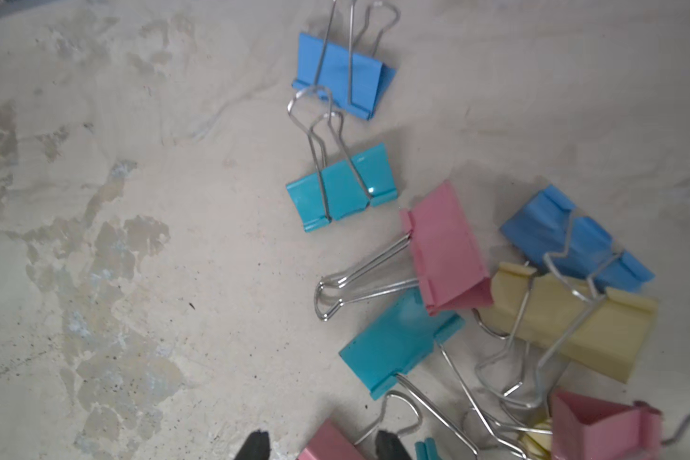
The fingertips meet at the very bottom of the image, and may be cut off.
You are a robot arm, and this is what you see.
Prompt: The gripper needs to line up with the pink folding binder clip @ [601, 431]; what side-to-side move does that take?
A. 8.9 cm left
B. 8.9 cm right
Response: B

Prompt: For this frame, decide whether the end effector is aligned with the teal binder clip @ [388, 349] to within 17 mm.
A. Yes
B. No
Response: B

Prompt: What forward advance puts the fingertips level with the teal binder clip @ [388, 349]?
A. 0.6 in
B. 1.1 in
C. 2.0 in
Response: C

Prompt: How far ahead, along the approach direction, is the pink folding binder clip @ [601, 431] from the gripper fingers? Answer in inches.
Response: 0.3 in

